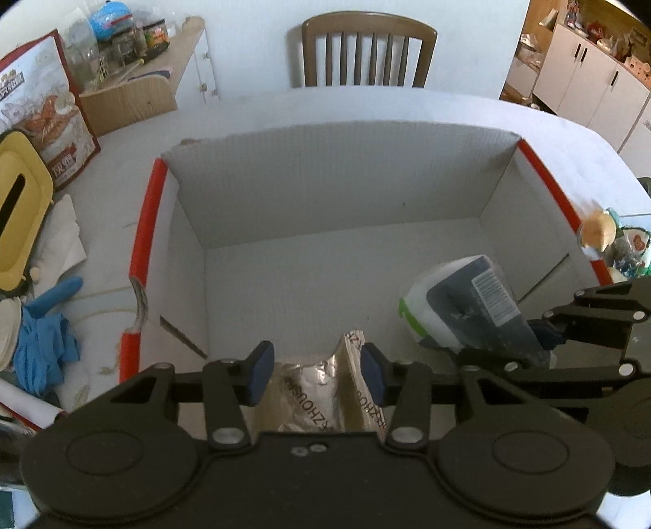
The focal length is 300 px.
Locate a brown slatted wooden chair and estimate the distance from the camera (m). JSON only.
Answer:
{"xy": [370, 26], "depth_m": 0.694}

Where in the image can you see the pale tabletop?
(570, 150)

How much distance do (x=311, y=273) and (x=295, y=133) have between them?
0.112 m

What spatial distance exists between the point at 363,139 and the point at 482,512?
20.6 centimetres

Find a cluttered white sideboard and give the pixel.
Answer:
[195, 61]

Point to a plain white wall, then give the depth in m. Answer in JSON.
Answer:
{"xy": [252, 44], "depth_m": 0.778}

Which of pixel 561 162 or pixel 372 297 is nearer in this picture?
pixel 372 297

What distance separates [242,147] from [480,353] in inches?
7.54

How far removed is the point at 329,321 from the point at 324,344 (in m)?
0.018

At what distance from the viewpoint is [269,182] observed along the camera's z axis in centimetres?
20.8

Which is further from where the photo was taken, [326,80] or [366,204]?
[326,80]

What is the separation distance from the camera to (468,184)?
0.234m

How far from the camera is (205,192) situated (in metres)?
0.200

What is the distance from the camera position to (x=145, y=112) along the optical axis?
1.246 ft

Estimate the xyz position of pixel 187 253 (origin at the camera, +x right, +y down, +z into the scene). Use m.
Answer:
(-0.095, -0.017, 0.203)

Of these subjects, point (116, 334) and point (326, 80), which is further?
point (326, 80)

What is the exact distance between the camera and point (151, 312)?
13.1 cm

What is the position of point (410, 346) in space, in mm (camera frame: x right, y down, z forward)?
(69, 52, 218)

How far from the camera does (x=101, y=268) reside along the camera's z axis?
0.813 ft

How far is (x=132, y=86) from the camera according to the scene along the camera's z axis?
334mm

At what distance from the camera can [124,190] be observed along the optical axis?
0.301m
